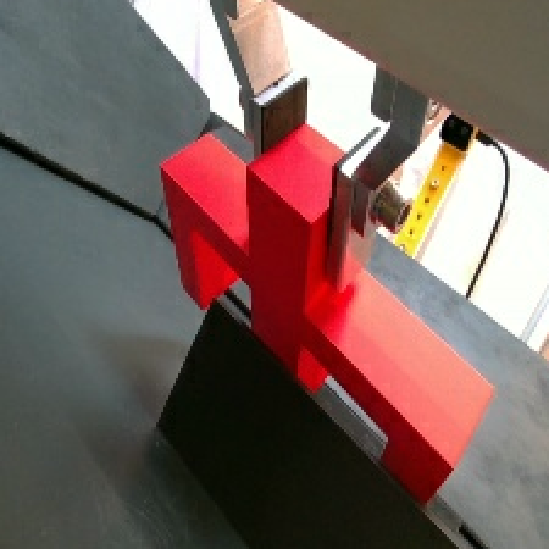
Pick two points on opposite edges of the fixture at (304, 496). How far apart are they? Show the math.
Real size ~ 4.8 cm
Opposite edges: (252, 547), (356, 448)
Apparent size = sqrt((356 - 252)**2 + (547 - 448)**2) = 144 px
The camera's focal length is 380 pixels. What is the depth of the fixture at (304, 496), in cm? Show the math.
Distance = focal length * real size / apparent size = 380 * 4.8 / 144 = 12.7 cm
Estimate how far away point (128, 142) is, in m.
0.444
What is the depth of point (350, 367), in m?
0.132
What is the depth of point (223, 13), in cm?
11.1
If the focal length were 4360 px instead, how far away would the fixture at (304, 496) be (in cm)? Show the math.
Distance = focal length * real size / apparent size = 4360 * 4.8 / 144 = 145.3 cm
